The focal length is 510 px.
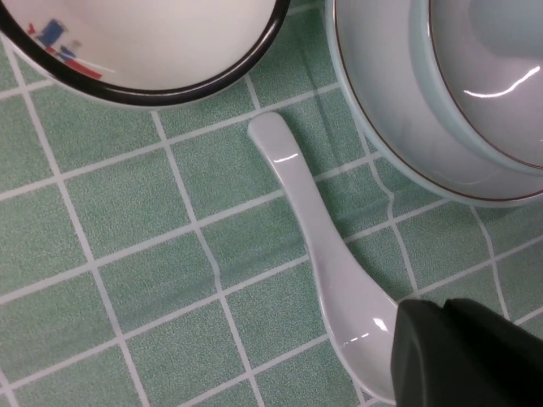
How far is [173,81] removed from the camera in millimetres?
186

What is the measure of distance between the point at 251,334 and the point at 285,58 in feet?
0.440

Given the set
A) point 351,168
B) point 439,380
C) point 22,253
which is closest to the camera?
point 439,380

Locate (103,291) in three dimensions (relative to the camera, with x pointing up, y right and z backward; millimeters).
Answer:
(-38, -73, -219)

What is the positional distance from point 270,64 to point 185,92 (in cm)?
7.9

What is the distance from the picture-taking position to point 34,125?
212 millimetres

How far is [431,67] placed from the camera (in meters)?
0.219

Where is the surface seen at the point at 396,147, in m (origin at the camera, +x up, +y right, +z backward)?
(0.027, 0.060, -0.249)

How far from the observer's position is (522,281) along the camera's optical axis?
0.294m

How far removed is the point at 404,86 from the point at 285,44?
6.0 centimetres

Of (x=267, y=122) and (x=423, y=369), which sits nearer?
(x=423, y=369)

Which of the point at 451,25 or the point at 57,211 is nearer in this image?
the point at 57,211

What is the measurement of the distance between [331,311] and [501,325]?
0.146m

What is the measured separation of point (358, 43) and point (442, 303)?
141 millimetres

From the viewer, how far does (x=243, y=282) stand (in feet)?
0.790

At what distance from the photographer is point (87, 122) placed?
22.0 cm

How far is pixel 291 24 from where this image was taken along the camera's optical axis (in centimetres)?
25.2

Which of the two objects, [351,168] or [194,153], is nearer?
[194,153]

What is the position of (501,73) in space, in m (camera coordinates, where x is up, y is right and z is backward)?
(0.063, 0.111, -0.256)

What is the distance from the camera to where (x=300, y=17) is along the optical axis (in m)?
0.254

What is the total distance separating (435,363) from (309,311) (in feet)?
0.527

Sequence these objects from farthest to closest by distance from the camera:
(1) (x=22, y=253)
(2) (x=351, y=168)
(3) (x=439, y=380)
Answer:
(2) (x=351, y=168) → (1) (x=22, y=253) → (3) (x=439, y=380)

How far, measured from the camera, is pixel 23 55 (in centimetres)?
16.5
